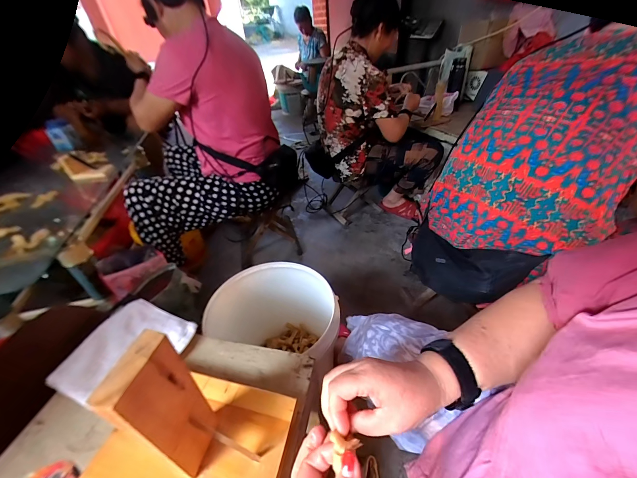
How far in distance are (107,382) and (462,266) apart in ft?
2.126

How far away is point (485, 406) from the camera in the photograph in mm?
339

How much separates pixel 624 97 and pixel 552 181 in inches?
5.98

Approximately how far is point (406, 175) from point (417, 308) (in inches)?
22.96

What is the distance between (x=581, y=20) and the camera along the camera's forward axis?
1.325 metres

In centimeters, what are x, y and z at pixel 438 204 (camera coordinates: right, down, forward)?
(31.0, -8.9, 71.6)

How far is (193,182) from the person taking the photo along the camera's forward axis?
929 mm

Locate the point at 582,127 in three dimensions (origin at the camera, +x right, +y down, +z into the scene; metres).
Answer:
(0.445, -0.188, 0.468)

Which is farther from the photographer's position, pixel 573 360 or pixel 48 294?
pixel 48 294

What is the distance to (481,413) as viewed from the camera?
13.19 inches

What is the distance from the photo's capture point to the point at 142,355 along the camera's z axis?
208mm

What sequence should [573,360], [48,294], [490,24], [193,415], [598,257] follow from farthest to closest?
1. [490,24]
2. [48,294]
3. [193,415]
4. [598,257]
5. [573,360]

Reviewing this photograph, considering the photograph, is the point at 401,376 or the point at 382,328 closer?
the point at 401,376

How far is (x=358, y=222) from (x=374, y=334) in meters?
0.986

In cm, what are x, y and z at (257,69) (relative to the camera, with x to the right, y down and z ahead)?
(-20.1, -55.5, 90.8)

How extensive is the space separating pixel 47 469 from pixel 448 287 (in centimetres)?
72.2

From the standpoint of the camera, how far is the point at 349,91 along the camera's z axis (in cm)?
107.4

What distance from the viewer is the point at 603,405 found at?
179 mm

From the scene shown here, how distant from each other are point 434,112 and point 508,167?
923 mm

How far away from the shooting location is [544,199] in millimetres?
512

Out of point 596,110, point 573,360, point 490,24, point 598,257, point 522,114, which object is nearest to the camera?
point 573,360

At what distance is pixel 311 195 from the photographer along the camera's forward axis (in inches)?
63.78

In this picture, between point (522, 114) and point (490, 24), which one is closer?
point (522, 114)
